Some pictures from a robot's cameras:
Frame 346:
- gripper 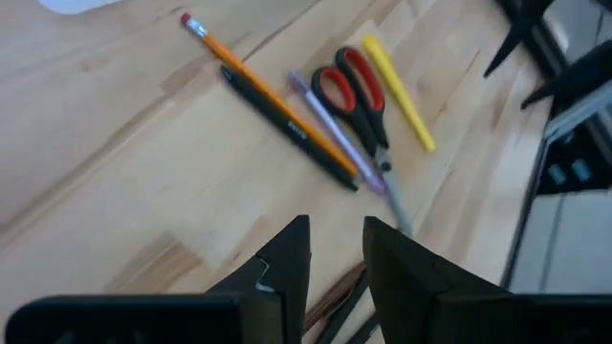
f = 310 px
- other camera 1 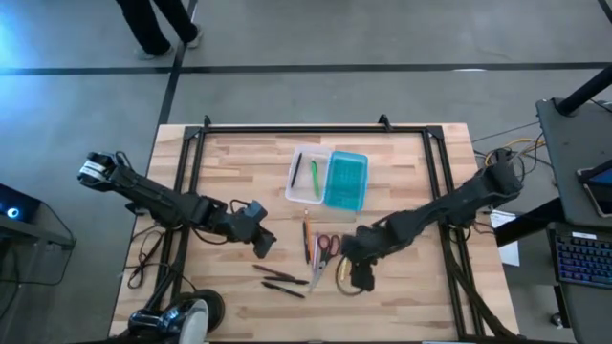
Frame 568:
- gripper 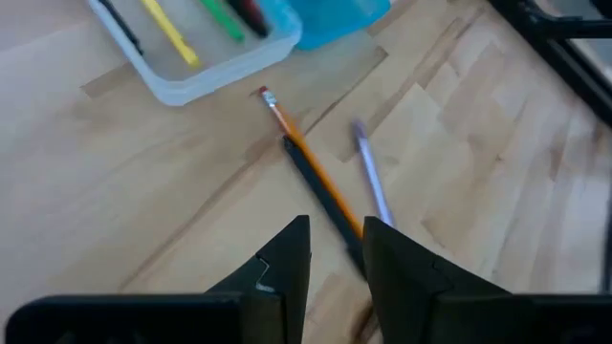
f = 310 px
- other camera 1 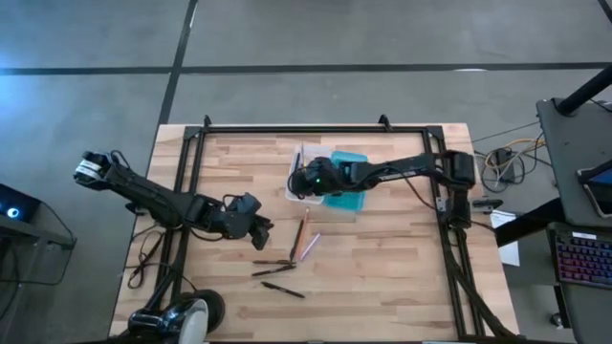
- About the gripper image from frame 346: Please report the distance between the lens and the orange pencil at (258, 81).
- 24.3 cm
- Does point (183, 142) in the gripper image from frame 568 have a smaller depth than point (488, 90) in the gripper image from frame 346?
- yes
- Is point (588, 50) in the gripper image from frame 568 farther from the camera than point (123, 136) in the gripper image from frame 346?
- yes
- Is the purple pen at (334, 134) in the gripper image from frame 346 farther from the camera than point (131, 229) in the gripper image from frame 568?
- yes
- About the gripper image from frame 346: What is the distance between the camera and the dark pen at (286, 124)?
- 24.9 cm
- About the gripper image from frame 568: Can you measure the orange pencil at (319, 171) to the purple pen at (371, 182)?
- 5.5 cm
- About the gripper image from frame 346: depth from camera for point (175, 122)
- 21.2 cm
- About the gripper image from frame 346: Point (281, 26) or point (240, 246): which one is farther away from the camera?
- point (281, 26)
